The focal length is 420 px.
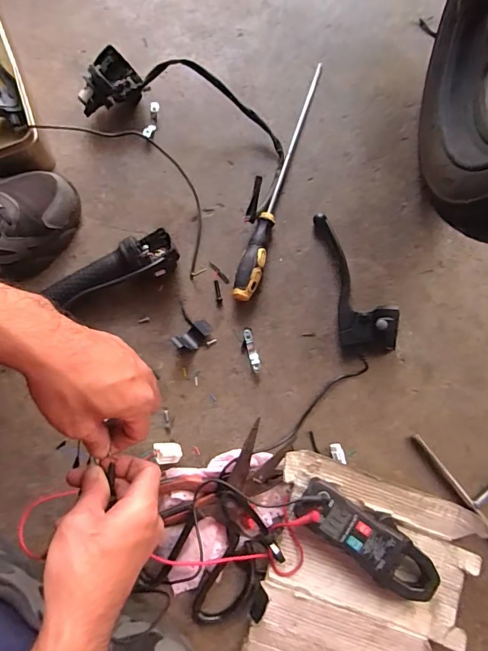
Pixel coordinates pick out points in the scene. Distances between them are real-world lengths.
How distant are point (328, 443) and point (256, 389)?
103 mm

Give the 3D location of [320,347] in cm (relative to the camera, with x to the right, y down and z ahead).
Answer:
(9.2, 2.7, 50.7)

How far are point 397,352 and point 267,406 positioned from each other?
6.68 inches

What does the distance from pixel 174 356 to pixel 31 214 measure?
227 millimetres

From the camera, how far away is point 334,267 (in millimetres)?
523

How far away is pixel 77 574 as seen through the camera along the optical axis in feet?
0.936

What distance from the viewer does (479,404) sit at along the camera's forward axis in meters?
0.500

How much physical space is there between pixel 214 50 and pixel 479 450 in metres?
0.619

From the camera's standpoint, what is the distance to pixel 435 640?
445 mm

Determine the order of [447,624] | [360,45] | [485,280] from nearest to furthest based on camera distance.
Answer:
[447,624], [485,280], [360,45]

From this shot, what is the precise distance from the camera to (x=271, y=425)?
0.487 meters

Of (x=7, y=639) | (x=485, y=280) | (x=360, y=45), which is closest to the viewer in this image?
(x=7, y=639)

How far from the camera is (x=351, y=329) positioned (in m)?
0.495

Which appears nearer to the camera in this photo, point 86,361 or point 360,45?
point 86,361

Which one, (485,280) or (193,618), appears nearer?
(193,618)

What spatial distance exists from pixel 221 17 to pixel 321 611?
76.1 centimetres

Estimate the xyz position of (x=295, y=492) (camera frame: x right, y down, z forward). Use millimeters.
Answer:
(58, 186, 470)

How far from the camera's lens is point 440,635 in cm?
44.6

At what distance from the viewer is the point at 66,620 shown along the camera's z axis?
0.271m

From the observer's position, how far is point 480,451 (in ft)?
1.600

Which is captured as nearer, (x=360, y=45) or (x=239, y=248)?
(x=239, y=248)

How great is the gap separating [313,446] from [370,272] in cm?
22.3

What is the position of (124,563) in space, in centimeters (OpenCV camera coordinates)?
(-8.5, 16.9, 29.9)
